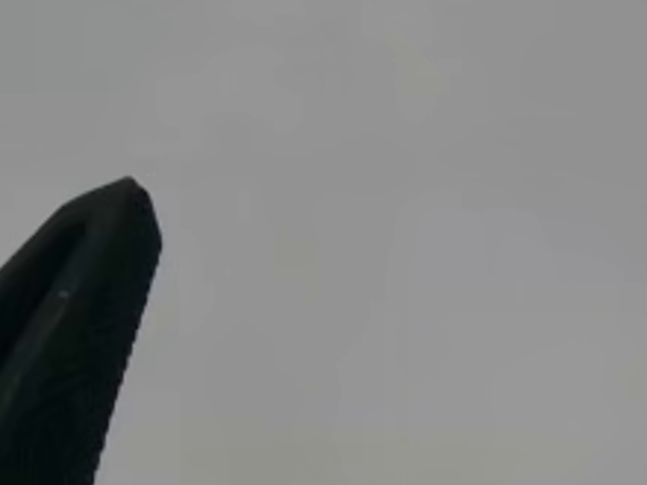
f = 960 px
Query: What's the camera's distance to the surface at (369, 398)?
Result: 10.7in
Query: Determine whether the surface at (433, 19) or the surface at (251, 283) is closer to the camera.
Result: the surface at (251, 283)
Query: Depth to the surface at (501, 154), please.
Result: 13.7in
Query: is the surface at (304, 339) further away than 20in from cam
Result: no
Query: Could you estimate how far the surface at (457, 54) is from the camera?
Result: 15.7in
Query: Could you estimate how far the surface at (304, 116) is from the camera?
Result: 14.6in
